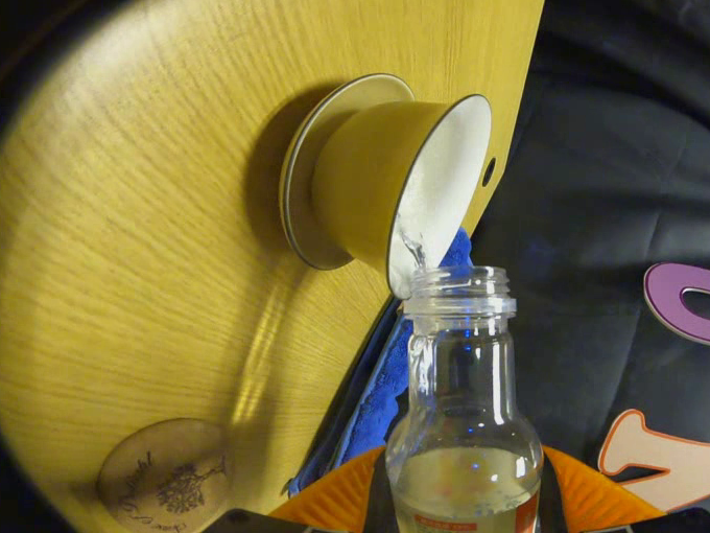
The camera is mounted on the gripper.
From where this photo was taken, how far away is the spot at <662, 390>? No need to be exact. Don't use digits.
thirty-five centimetres
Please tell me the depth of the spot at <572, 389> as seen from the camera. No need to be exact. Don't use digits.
forty-three centimetres
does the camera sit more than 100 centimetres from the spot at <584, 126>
no
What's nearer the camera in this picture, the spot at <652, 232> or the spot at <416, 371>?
the spot at <416, 371>
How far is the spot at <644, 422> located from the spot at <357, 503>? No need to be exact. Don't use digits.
fifty-six centimetres
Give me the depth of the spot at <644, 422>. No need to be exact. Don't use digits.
thirty-three centimetres
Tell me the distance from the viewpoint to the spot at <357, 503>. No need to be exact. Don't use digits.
nine centimetres
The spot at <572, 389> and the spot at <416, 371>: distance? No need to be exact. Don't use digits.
forty-nine centimetres
